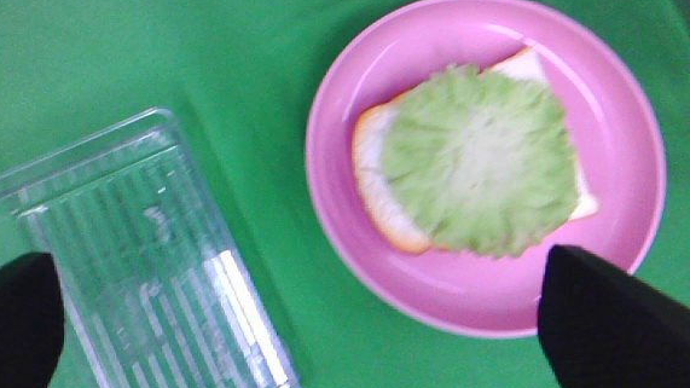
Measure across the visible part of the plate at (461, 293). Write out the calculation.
Actual size: about 20.4 cm
Edge pixels: (337, 250), (628, 70)
Apparent size = sqrt((628 - 337)^2 + (250 - 70)^2) = 342 px
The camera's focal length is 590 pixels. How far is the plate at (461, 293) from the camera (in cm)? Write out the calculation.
Distance = focal length * actual size / apparent size = 590 * 20.4 / 342 = 35.2 cm
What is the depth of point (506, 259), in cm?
37.5
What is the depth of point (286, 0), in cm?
39.9
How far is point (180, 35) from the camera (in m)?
0.398
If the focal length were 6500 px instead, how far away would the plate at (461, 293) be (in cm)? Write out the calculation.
Distance = focal length * actual size / apparent size = 6500 * 20.4 / 342 = 387.7 cm
